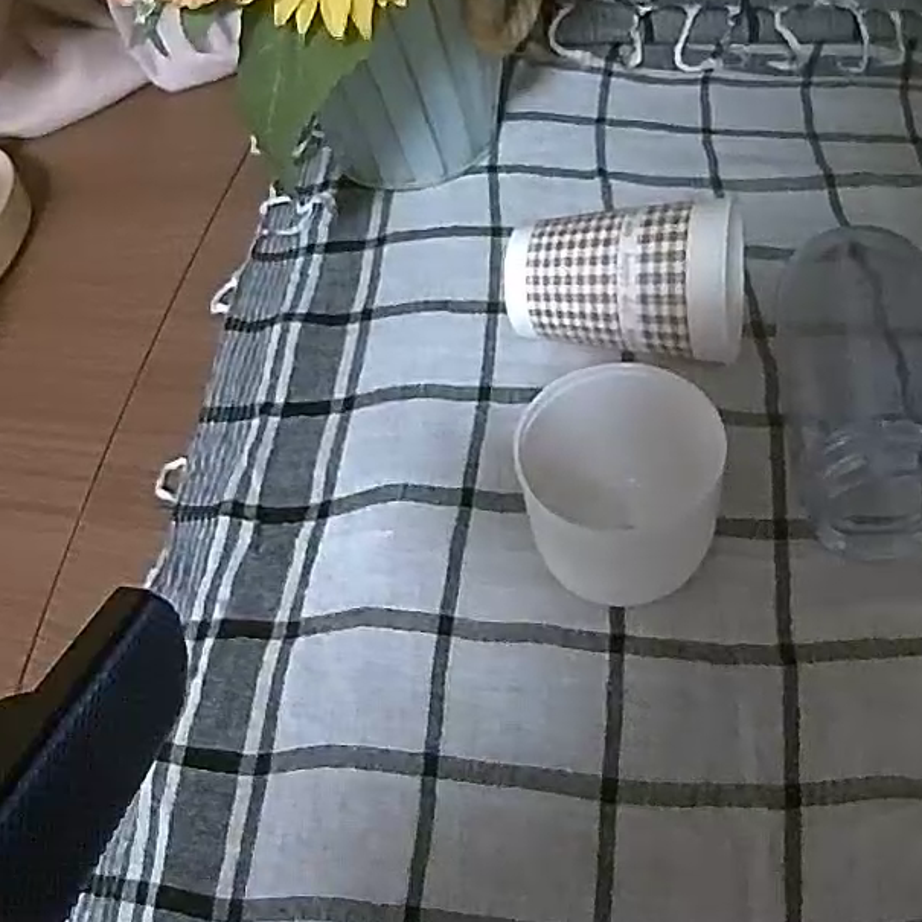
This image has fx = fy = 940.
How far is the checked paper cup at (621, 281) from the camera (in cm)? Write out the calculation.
Real size ≈ 9.8 cm
Edges: (503, 281), (744, 281)
Size in pixels = 744 − 503 = 241 px
Depth = focal length × real size ÷ size in pixels = 940 × 9.8 ÷ 241 = 38.2 cm
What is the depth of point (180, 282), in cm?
46.6
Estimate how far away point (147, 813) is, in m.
0.270
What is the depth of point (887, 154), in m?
0.496
